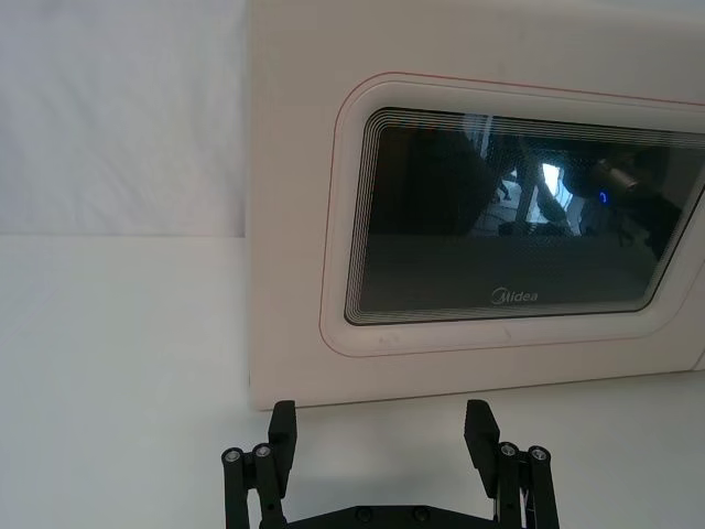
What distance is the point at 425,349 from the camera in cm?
27.7

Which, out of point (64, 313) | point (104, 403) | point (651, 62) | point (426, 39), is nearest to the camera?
point (426, 39)

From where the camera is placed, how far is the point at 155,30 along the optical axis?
0.420 m

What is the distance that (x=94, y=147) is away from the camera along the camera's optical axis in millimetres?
461

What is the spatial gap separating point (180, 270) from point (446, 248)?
305 millimetres

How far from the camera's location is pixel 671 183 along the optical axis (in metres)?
0.264

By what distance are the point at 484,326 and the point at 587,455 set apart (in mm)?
101

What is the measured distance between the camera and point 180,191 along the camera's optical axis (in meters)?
0.502

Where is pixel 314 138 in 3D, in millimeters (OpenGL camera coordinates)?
(-19, 57, -198)

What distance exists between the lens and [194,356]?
33.0 cm

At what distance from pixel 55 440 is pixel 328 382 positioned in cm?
16.2

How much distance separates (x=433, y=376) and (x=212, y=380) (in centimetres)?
15.5

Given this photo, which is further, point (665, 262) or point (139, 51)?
point (139, 51)

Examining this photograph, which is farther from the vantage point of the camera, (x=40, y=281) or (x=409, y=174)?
(x=40, y=281)

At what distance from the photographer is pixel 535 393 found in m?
0.316

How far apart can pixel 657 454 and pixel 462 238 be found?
194 mm

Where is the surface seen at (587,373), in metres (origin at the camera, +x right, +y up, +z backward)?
(0.173, -0.081, -0.324)

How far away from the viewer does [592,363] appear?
320 mm

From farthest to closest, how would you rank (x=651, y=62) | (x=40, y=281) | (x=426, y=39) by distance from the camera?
1. (x=40, y=281)
2. (x=651, y=62)
3. (x=426, y=39)

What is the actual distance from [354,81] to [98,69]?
1.198 ft

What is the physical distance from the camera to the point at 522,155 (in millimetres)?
232

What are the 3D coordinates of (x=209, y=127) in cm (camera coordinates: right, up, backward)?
(-16.0, 15.0, -47.5)

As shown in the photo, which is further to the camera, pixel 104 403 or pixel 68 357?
pixel 68 357
